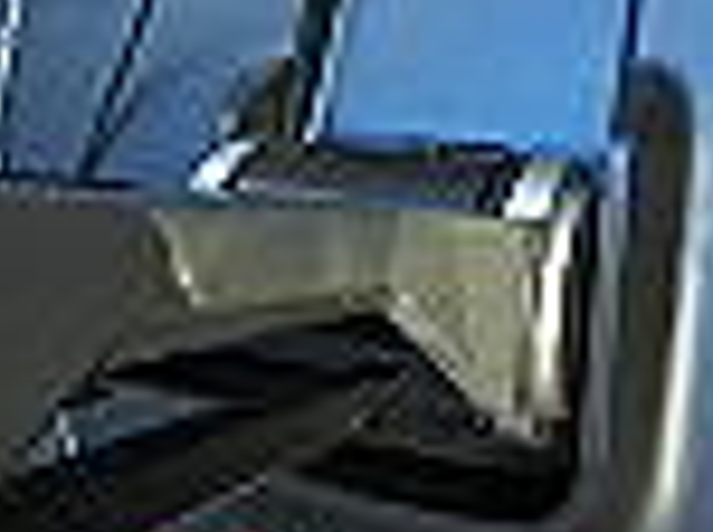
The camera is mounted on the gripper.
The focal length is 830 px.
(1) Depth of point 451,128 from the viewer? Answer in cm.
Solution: 45.9 cm
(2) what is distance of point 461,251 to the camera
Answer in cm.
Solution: 28.1 cm
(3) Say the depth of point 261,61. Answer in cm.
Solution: 49.1 cm
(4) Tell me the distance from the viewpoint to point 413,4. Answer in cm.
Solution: 48.2 cm
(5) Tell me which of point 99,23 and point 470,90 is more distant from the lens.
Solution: Point 99,23
